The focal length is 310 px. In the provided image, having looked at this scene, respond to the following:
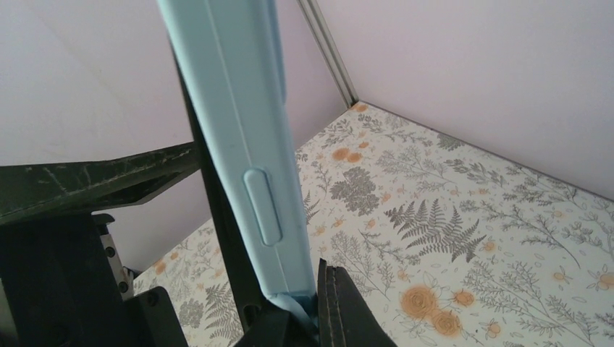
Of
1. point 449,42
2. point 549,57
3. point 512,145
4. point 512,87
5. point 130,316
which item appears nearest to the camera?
point 130,316

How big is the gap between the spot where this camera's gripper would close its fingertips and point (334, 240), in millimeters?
456

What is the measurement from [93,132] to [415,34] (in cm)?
62.8

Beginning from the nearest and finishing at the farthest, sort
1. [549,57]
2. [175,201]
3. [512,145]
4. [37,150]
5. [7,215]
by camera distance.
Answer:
[7,215] < [549,57] < [512,145] < [37,150] < [175,201]

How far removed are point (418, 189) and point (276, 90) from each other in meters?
0.530

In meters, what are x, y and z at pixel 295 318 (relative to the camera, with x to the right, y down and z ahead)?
(-0.003, 0.033, 0.072)

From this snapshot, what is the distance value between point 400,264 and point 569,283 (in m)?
0.194

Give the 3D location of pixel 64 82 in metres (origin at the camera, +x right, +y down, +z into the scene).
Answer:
(-0.444, -0.170, 0.559)

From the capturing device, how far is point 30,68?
52.9 cm

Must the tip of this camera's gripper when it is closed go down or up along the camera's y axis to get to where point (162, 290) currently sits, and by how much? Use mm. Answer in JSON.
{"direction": "down", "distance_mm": 28}

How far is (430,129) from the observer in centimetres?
62.0

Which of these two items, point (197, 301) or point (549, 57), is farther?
point (197, 301)

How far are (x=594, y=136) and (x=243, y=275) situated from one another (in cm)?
45.7

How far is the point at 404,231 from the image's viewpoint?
19.38 inches

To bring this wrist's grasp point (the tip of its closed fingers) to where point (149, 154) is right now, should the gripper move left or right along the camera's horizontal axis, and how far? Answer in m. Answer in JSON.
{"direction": "left", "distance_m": 0.062}

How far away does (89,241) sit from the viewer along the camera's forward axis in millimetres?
145

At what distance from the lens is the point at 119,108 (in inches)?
24.26

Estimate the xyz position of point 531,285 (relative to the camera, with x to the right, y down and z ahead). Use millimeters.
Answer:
(266, 129, 365)

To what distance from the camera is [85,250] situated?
142mm

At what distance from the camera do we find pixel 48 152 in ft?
1.950

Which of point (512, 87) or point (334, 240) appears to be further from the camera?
point (334, 240)

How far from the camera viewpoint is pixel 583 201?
40.2cm

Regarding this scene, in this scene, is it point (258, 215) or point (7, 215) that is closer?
point (258, 215)

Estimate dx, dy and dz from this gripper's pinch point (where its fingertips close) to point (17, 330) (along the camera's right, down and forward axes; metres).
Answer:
(-0.103, 0.019, 0.012)

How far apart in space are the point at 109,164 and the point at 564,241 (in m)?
0.481

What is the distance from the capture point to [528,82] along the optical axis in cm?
38.0

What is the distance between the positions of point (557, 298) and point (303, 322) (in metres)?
0.408
